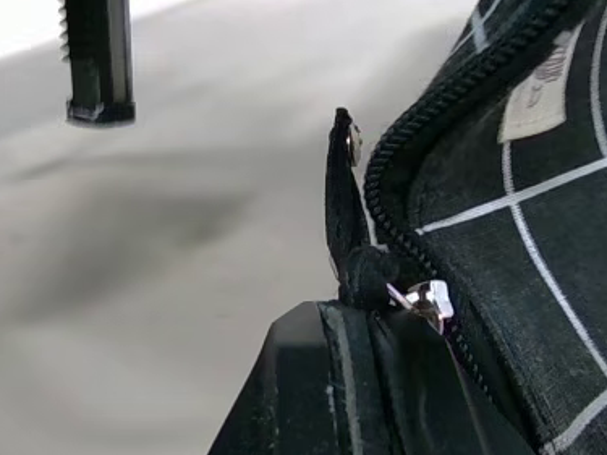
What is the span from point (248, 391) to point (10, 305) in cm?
14.5

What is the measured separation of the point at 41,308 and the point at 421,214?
0.434 feet

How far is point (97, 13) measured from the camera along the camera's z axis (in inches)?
5.51

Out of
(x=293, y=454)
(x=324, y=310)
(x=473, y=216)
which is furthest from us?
(x=473, y=216)

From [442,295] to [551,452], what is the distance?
1.00 inches

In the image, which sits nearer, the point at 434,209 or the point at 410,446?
the point at 410,446

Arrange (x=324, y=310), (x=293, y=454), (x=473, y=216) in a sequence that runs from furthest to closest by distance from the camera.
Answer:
(x=473, y=216) → (x=324, y=310) → (x=293, y=454)

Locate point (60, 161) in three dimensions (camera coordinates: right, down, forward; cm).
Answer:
(-8.9, -2.4, 23.2)

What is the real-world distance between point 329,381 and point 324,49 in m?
0.21

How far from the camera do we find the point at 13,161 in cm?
23.6

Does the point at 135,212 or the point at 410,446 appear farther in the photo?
the point at 135,212

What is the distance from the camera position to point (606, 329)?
0.345ft

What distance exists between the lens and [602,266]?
113 millimetres

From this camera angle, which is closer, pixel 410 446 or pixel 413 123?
pixel 410 446

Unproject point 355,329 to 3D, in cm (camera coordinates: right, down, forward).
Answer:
(0.6, 1.2, 7.6)

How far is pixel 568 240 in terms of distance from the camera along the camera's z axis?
115 millimetres

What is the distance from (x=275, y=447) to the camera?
60mm

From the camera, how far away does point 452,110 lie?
3.57 inches

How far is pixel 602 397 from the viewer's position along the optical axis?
0.315 ft

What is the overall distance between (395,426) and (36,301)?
15.3cm

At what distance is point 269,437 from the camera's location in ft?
0.20

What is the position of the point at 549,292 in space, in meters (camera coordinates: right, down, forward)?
(0.041, 0.011, 0.107)
